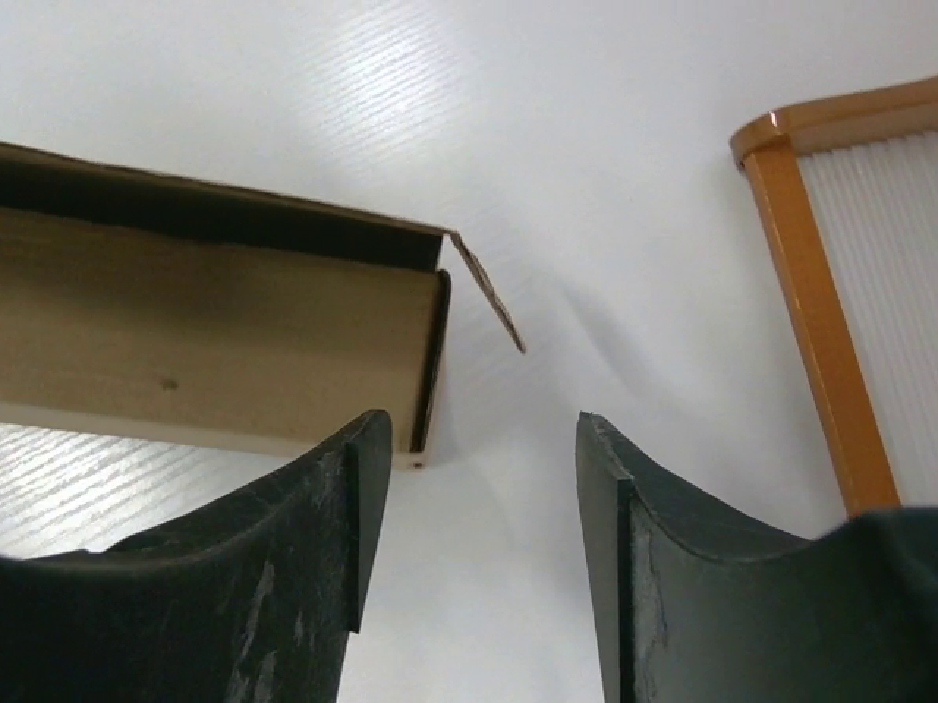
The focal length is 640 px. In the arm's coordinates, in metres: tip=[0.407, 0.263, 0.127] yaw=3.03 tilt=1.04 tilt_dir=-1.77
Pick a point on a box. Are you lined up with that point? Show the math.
Box: pixel (113, 300)
Where the gripper would land, going straight down: (452, 438)
Error right in the image ≈ -0.093 m
Error up in the image ≈ 0.033 m
Image right, in the arm's axes = (cos(yaw), sin(yaw)) = (cos(3.03), sin(3.03)) = (-0.994, 0.111)
Image up, in the arm's axes = (-sin(yaw), cos(yaw)) = (-0.111, -0.994)
Move = error right × image right + error up × image up = -0.093 × (-0.994, 0.111) + 0.033 × (-0.111, -0.994) = (0.089, -0.043) m
New position = tip + move = (0.407, 0.263) + (0.089, -0.043) = (0.496, 0.220) m
Distance to move = √(0.089² + (-0.043)²) = 0.099 m
Lined up (within 0.02 m)? 0.099 ≥ 0.02, so no
